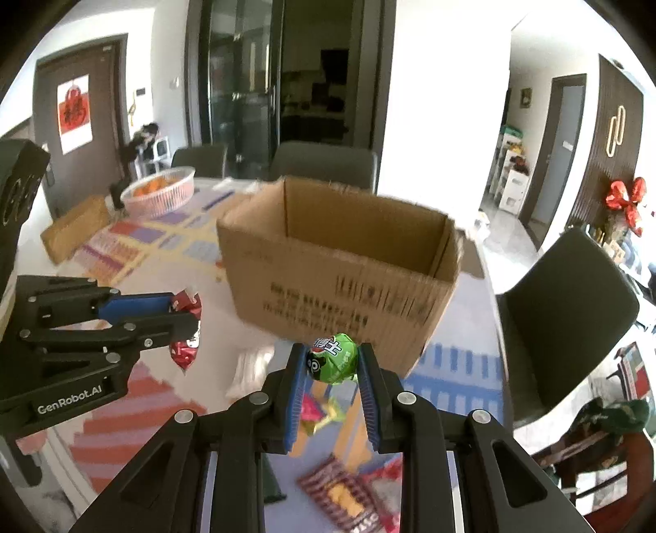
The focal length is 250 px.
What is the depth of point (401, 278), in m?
0.182
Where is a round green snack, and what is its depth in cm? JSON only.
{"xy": [331, 359], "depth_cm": 10.9}
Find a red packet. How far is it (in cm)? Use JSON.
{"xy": [183, 350], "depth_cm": 13.4}
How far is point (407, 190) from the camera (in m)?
1.309
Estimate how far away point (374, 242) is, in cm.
33.5
